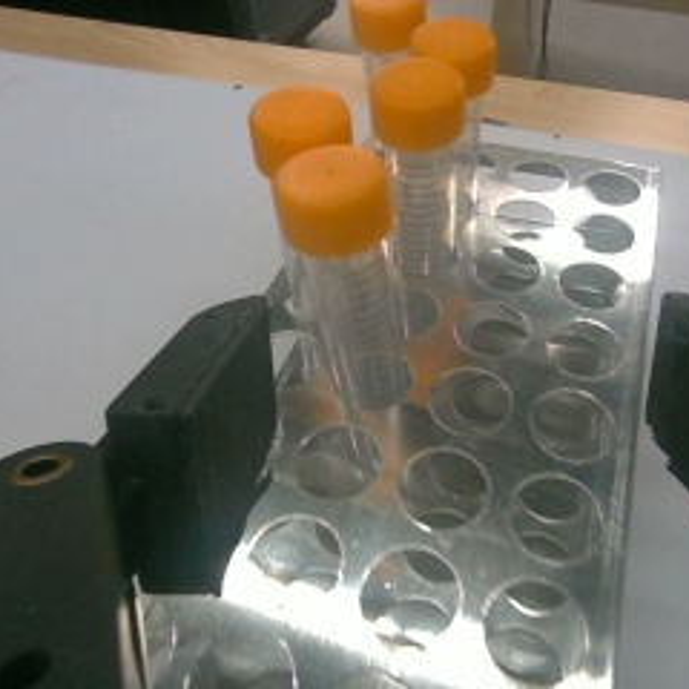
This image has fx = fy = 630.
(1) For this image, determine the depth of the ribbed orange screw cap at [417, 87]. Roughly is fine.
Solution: About 13 cm.
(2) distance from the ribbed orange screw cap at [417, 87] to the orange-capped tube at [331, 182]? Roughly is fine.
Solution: About 4 cm apart.
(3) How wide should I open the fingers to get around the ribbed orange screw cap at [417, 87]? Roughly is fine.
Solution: Around 2 cm, I'd say.
